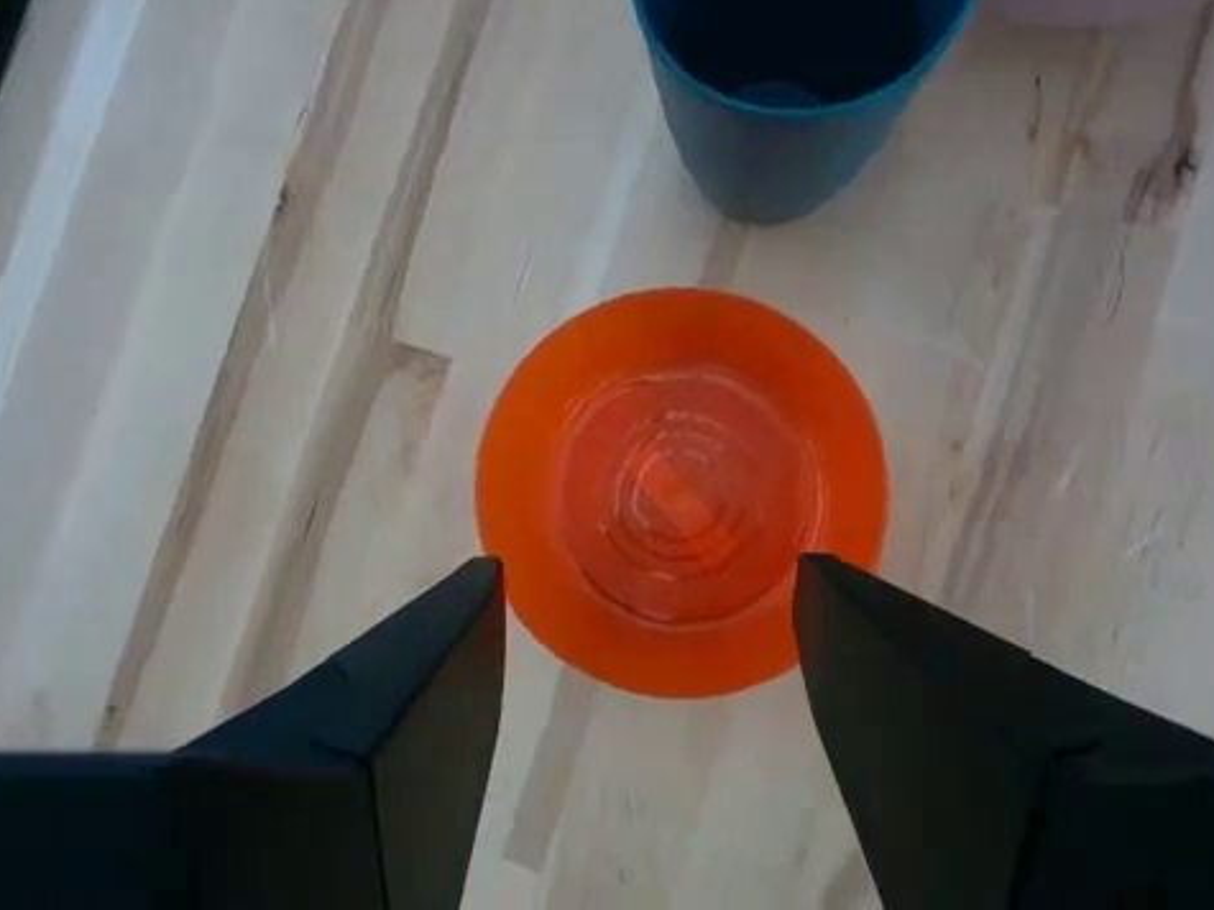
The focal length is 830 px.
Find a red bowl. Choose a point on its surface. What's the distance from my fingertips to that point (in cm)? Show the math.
Where the fingertips would meet: pixel (638, 604), depth ≈ 11.0 cm
Red bowl: pixel (681, 489), depth ≈ 28.1 cm
Ahead = object depth - fingertip depth = 28.1 - 11.0 = 17.1 cm
Right of the fingertips ≈ 3.0 cm
Down from the fingertips ≈ -0.9 cm
Straight-line distance = sqrt(ahead^2 + right^2 + down^2) = sqrt(17.1^2 + 3.0^2 + (-0.9)^2) = 17.4 cm
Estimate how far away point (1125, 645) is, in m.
0.256
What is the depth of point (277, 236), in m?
0.317
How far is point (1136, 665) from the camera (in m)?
0.255
